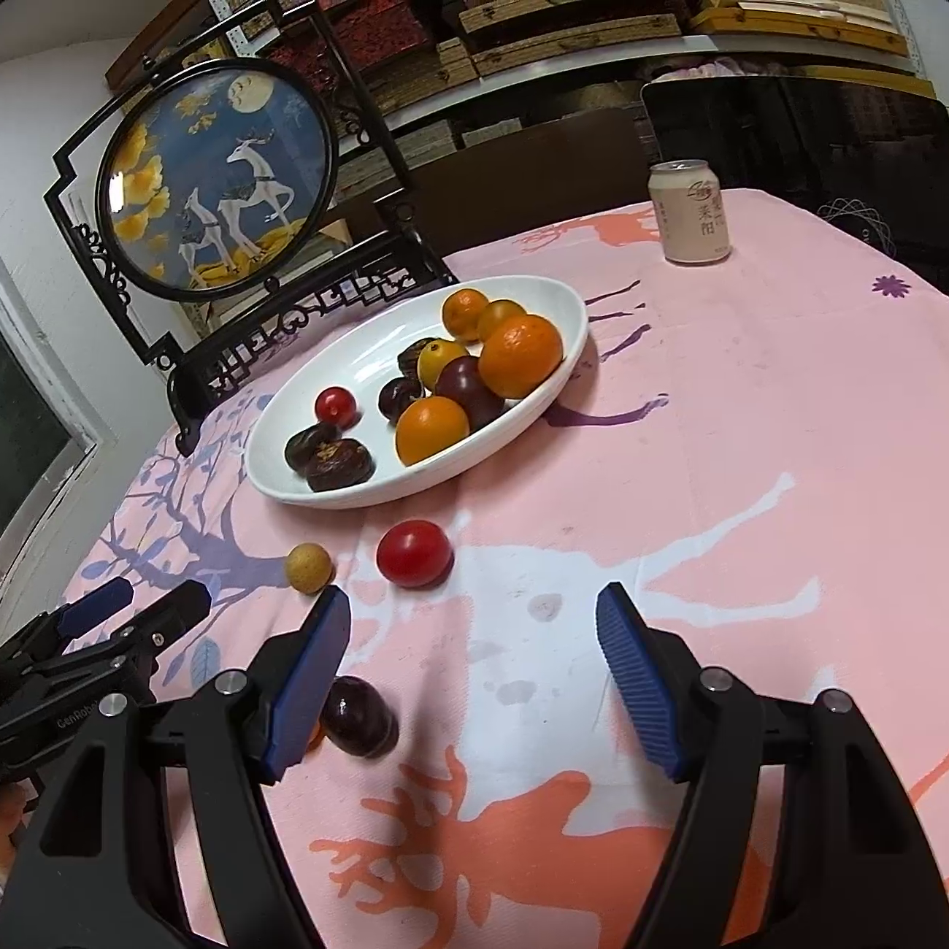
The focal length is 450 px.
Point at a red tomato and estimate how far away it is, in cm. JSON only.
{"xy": [415, 555], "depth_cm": 18.7}
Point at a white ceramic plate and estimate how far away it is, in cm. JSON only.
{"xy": [363, 360], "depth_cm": 38.5}
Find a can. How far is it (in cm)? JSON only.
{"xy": [683, 189], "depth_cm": 28.4}
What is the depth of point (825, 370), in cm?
18.6
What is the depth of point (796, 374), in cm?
19.5
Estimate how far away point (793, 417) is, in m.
0.178
